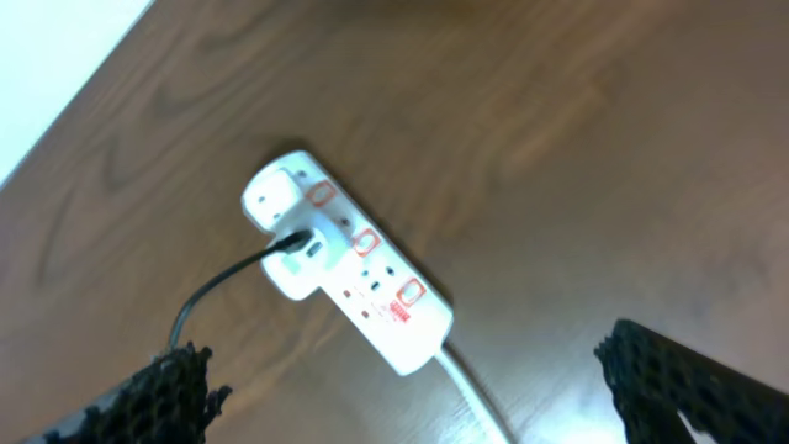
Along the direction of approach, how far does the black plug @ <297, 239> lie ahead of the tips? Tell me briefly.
Approx. 18.7 centimetres.
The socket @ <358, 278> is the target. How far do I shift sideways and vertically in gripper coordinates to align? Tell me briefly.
Shift 2.8 centimetres left and 10.6 centimetres down.
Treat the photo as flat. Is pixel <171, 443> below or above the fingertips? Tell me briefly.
Pixel <171, 443> appears below the fingertips in the photo.
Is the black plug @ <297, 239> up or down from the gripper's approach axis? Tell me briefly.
It's down in the gripper's frame.
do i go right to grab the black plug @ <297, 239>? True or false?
false
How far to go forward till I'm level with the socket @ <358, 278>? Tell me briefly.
Estimated 20.3 centimetres.
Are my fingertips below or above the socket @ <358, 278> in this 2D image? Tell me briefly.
In the 2D image, the fingertips are below the socket @ <358, 278>.
